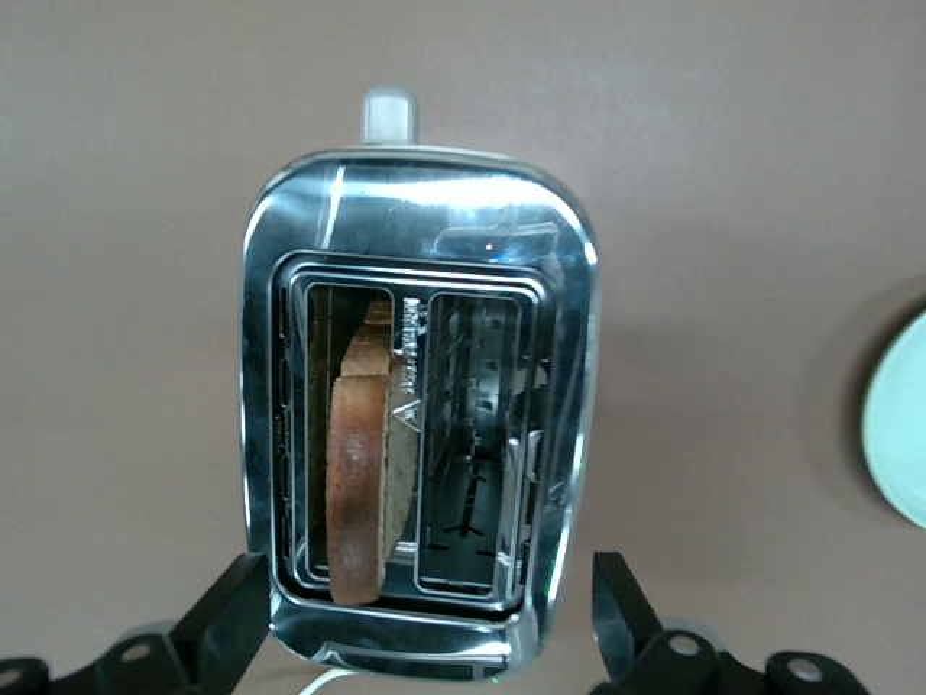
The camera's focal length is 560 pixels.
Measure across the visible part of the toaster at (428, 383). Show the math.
Actual size ≈ 15.2 cm
Edge pixels: (242, 378), (592, 389)
Apparent size = √((592 - 242)² + (389 - 378)²) = 350 px
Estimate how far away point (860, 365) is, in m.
0.399
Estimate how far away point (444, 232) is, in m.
0.220
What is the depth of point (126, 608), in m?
0.504
